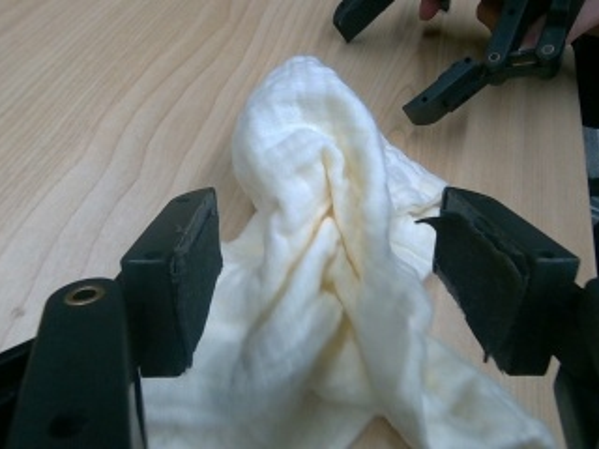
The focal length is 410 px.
Which object, the surface at <49, 171> or the cream cloth at <324, 225>, has more distance to the camera? Answer in a sentence.
=> Checking the surface at <49, 171> against the cream cloth at <324, 225>, the farther from the camera turns out to be the surface at <49, 171>.
Which object, the surface at <34, 85> or the surface at <128, 281>, has more distance to the camera? Answer in a sentence.
=> Checking the surface at <34, 85> against the surface at <128, 281>, the farther from the camera turns out to be the surface at <34, 85>.
Which object, the surface at <255, 73> or the surface at <528, 360>, has more distance to the camera? Answer in a sentence.
=> Checking the surface at <255, 73> against the surface at <528, 360>, the farther from the camera turns out to be the surface at <255, 73>.
